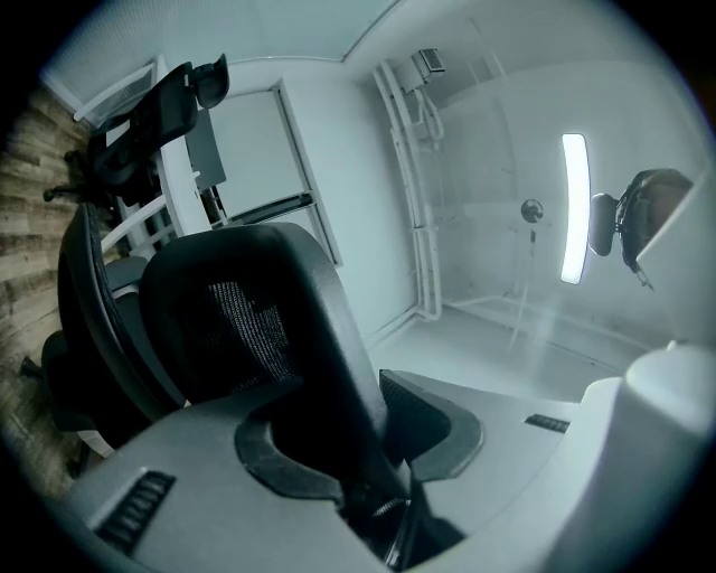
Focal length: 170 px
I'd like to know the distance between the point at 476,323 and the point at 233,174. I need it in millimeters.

3475 millimeters

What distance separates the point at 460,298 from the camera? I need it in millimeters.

2332 millimeters

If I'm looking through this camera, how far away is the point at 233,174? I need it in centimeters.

113.3 centimeters

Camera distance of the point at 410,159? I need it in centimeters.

156.0 centimeters

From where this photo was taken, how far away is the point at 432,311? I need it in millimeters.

2285 millimeters

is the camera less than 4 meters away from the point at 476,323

yes

